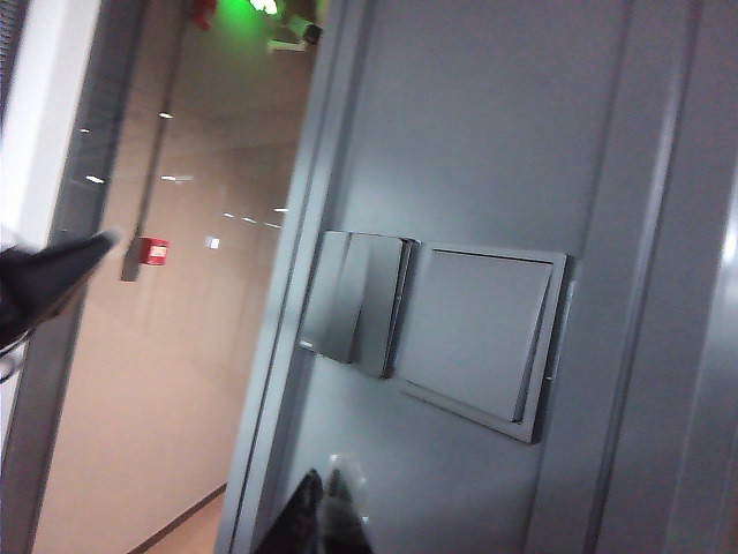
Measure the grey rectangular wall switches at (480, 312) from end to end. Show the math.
Real span ≈ 8.6 cm
Edge pixels: (460, 414), (493, 251)
Apparent span = √((493 − 460)² + (414 − 251)²) = 166 px
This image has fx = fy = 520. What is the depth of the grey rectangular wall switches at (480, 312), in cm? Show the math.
Distance = focal length × real span / apparent span = 520 × 8.6 / 166 = 26.9 cm
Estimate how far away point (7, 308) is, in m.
0.353
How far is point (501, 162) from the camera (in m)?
0.292
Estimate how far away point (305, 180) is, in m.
0.398
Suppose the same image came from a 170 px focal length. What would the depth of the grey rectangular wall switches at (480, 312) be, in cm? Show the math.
Distance = focal length × real span / apparent span = 170 × 8.6 / 166 = 8.8 cm
